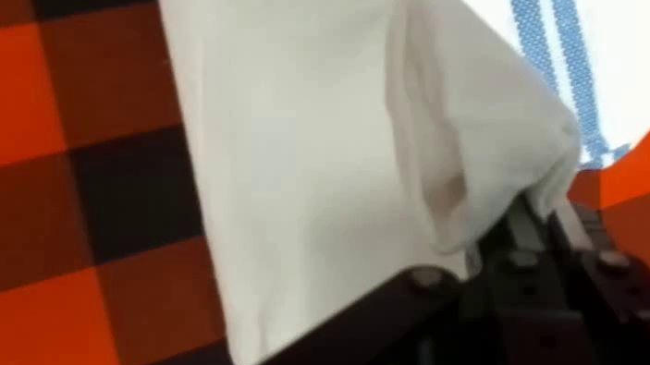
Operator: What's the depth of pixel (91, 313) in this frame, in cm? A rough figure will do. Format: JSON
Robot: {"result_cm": 24}
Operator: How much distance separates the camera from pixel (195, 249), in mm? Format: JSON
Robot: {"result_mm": 243}
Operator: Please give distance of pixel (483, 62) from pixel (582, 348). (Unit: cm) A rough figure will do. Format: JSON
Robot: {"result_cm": 8}
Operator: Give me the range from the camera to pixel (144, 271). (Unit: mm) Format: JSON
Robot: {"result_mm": 240}
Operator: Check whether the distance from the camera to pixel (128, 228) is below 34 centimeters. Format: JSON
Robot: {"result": true}
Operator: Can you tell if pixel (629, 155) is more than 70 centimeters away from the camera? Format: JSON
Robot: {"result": false}
